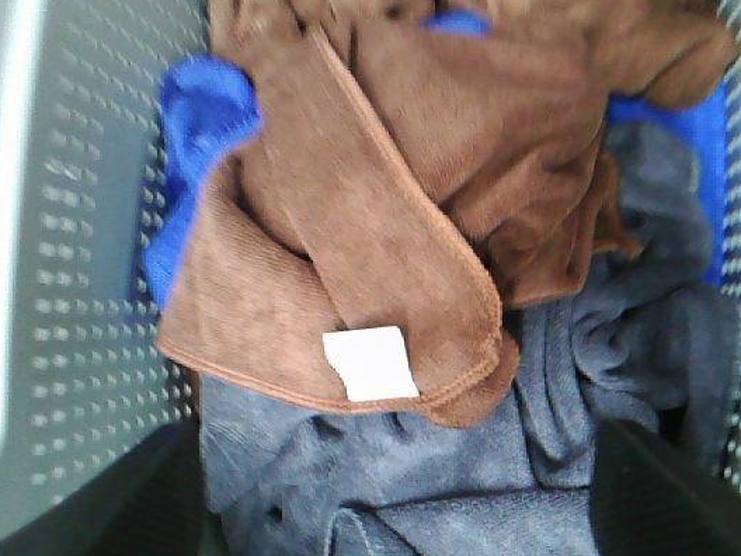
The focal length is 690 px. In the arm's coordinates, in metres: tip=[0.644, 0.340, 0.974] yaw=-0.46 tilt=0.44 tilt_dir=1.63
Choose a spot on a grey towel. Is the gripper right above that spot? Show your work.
Grey towel: at (511, 545)
Spot straight below the gripper: (468, 384)
Error right in the picture: about 0.015 m
Error up in the picture: about -0.060 m
Picture right, in the arm's axes = (cos(yaw), sin(yaw)) = (cos(-0.46), sin(-0.46)) = (0.896, -0.444)
Picture up, in the arm's axes = (-sin(yaw), cos(yaw)) = (0.444, 0.896)
Move = error right * picture right + error up * picture up = 0.015 * (0.896, -0.444) + (-0.060) * (0.444, 0.896) = (-0.013, -0.060) m
Target = tip + move = (0.644, 0.340) + (-0.013, -0.060) = (0.631, 0.280) m
Length of the move = sqrt((-0.013)^2 + (-0.060)^2) = 0.061 m
Lined up (within 0.02 m)? 0.061 >= 0.02, so no
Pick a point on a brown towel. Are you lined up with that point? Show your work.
Brown towel: at (411, 167)
Spot straight below the gripper: (468, 384)
Error right in the picture: about -0.019 m
Error up in the picture: about 0.075 m
Picture right, in the arm's axes = (cos(yaw), sin(yaw)) = (cos(-0.46), sin(-0.46)) = (0.896, -0.444)
Picture up, in the arm's axes = (-sin(yaw), cos(yaw)) = (0.444, 0.896)
Move = error right * picture right + error up * picture up = -0.019 * (0.896, -0.444) + 0.075 * (0.444, 0.896) = (0.016, 0.076) m
Target = tip + move = (0.644, 0.340) + (0.016, 0.076) = (0.660, 0.416) m
Length of the move = sqrt(0.016^2 + 0.076^2) = 0.078 m
Lined up (within 0.02 m)? 0.078 >= 0.02, so no
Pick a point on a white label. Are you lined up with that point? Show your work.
White label: at (371, 362)
Spot straight below the gripper: (468, 384)
Error right in the picture: about -0.034 m
Error up in the picture: about 0.007 m
Picture right, in the arm's axes = (cos(yaw), sin(yaw)) = (cos(-0.46), sin(-0.46)) = (0.896, -0.444)
Picture up, in the arm's axes = (-sin(yaw), cos(yaw)) = (0.444, 0.896)
Move = error right * picture right + error up * picture up = -0.034 * (0.896, -0.444) + 0.007 * (0.444, 0.896) = (-0.027, 0.021) m
Target = tip + move = (0.644, 0.340) + (-0.027, 0.021) = (0.617, 0.361) m
Length of the move = sqrt((-0.027)^2 + 0.021^2) = 0.034 m
Lined up (within 0.02 m)? 0.034 >= 0.02, so no
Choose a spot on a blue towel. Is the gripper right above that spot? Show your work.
Blue towel: at (199, 110)
Spot straight below the gripper: (468, 384)
Error right in the picture: about -0.128 m
Error up in the picture: about 0.115 m
Picture right, in the arm's axes = (cos(yaw), sin(yaw)) = (cos(-0.46), sin(-0.46)) = (0.896, -0.444)
Picture up, in the arm's axes = (-sin(yaw), cos(yaw)) = (0.444, 0.896)
Move = error right * picture right + error up * picture up = -0.128 * (0.896, -0.444) + 0.115 * (0.444, 0.896) = (-0.064, 0.160) m
Target = tip + move = (0.644, 0.340) + (-0.064, 0.160) = (0.580, 0.500) m
Length of the move = sqrt((-0.064)^2 + 0.160^2) = 0.172 m
Lined up (within 0.02 m)? 0.172 >= 0.02, so no
